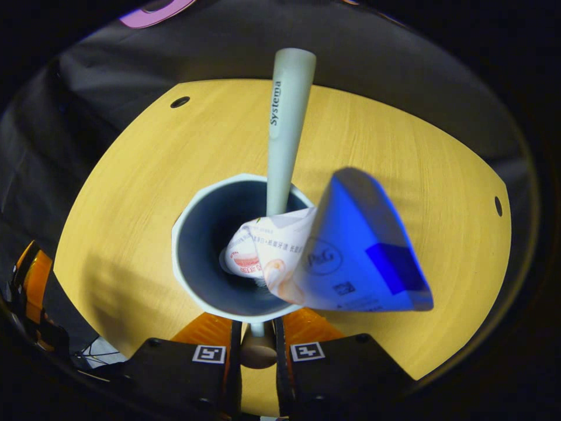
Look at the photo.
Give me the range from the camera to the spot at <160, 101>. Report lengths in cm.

about 35 cm

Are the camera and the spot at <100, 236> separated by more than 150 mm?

yep

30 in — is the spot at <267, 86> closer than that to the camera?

yep

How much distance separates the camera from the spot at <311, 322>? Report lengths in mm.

about 87 mm

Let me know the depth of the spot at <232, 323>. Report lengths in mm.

about 85 mm

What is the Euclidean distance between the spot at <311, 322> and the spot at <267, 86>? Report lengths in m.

about 0.46 m

